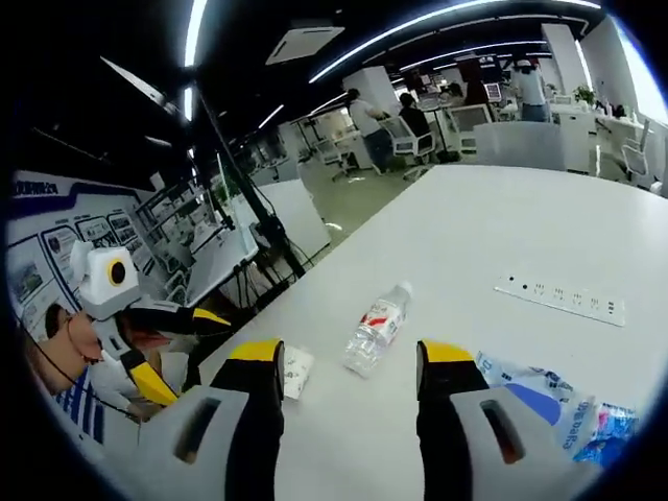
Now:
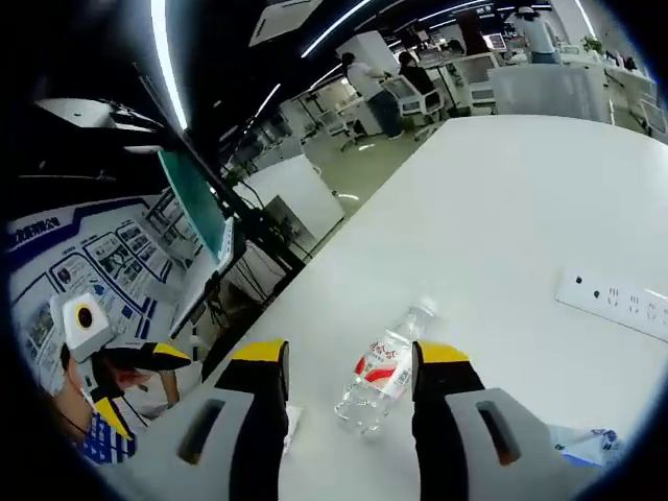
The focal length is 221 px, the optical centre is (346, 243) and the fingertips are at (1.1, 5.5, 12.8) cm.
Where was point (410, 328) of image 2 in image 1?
[395, 298]
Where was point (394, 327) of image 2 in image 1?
[384, 297]
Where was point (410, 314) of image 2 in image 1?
[395, 294]
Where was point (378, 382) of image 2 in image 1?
[376, 326]
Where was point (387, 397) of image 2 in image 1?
[382, 338]
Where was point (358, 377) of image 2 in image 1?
[363, 324]
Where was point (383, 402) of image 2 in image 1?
[379, 341]
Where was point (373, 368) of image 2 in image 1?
[372, 318]
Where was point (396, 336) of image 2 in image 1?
[385, 301]
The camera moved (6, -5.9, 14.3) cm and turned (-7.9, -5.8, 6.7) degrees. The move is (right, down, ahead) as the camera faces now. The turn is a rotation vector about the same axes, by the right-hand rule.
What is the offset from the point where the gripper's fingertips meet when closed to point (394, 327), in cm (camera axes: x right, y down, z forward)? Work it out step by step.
Same point in image 1: (384, 297)
Lens distortion: small
Without the rotation = (384, 297) rotated by (7.9, 5.8, -6.7) degrees = (411, 260)
Shift in y = 260 - 327 = -67 px
Pixels from centre = 260 - 243 = 17 px
Depth = (focal length * move down - pixels from centre * move ahead) / shift = (221 * (-5.9) - 17 * 14.3) / (-67) = (-1303.9 - 243.1) / (-67) = -1547 / (-67) = 23.1 cm
Right of the camera: about 5.4 cm
Down from the camera: about 9.4 cm
Offset = (right, down, depth) - fingertips = (5.4, 9.4, 23.1) - (1.1, 5.5, 12.8) = (4.3, 3.9, 10.3) cm
Between the fingers? no
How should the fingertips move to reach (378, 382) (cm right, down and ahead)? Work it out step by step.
Same point in image 1: (376, 326)
Lens distortion: too large to triangulate
Depth: about 17.8 cm
Right of the camera: about 3.1 cm
Down from the camera: about 13.3 cm
Offset = (right, down, depth) - fingertips = (3.1, 13.3, 17.8) - (1.1, 5.5, 12.8) = (2.0, 7.8, 5.0) cm
Between the fingers? no
